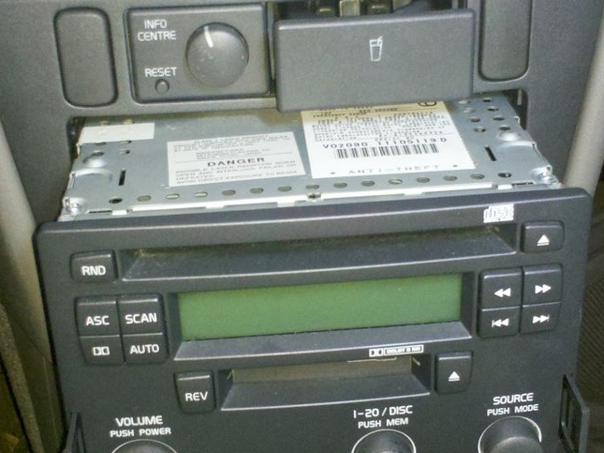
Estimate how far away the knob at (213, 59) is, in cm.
34.0
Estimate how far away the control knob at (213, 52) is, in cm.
34.0
